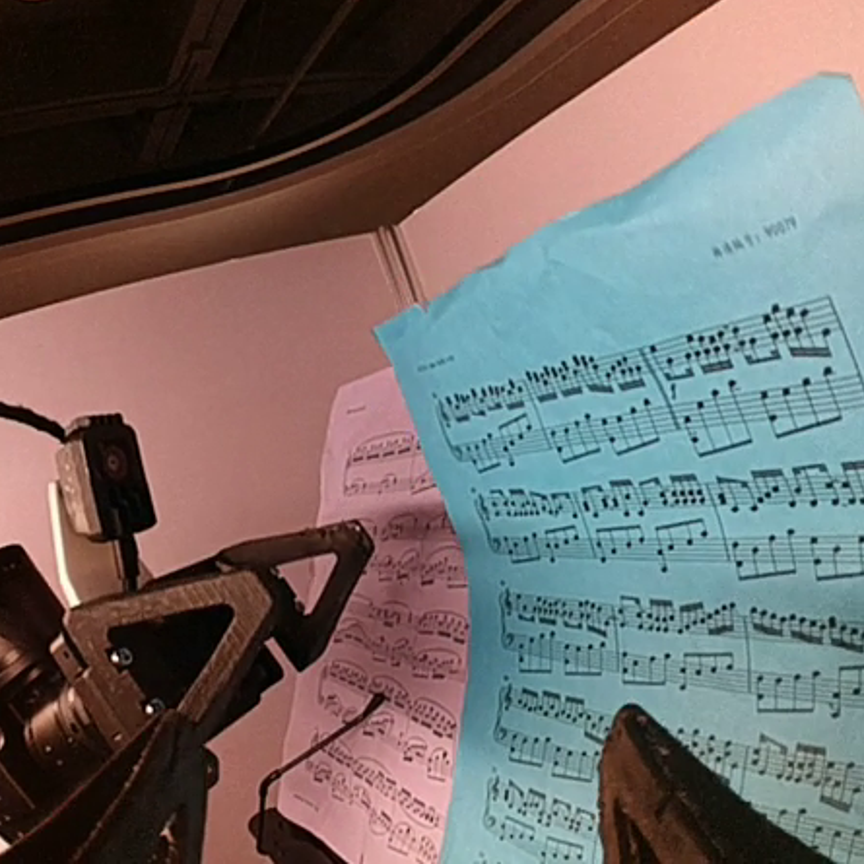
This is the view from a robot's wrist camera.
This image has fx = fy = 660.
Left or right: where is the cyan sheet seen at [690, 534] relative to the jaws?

Looks like right.

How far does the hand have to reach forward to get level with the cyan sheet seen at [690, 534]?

Something like 3.5 in.

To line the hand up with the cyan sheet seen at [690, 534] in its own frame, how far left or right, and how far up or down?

It's 3.5 in right and 1.0 in down in the gripper's frame.

